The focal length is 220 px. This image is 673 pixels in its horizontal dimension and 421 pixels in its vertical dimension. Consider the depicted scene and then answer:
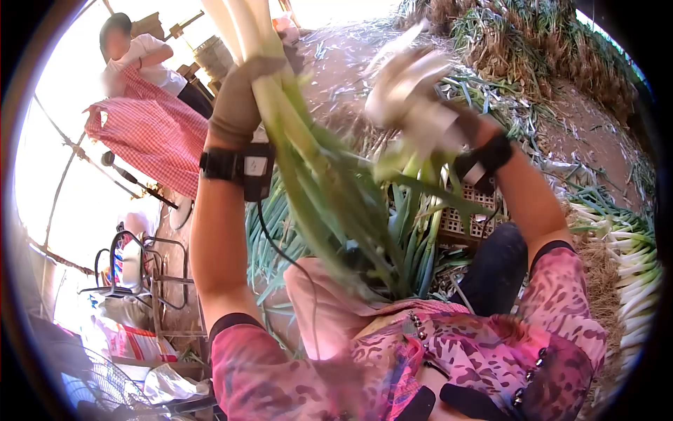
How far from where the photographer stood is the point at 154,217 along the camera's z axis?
1.900 meters

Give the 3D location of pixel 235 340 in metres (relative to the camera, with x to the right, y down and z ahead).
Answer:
(-0.107, 0.130, 0.170)

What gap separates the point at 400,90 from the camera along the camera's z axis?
0.226 m

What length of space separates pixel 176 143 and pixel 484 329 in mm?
1112

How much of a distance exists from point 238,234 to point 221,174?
76mm

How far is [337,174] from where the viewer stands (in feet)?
1.102

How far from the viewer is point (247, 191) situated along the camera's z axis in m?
0.235

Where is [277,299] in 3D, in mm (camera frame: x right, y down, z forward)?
(-349, 477, 1073)

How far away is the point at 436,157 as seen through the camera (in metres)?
0.316

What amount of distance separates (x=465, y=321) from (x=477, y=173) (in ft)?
0.686

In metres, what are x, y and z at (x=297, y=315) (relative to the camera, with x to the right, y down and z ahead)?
(-0.119, 0.284, 0.539)

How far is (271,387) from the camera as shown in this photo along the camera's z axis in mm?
141

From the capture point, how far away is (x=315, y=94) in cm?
186.9

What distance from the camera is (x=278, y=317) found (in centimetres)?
105.0

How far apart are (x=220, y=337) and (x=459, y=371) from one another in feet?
0.819

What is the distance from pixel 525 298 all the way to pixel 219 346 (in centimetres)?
36.5

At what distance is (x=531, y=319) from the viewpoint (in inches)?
5.75

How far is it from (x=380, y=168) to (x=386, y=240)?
0.227 meters
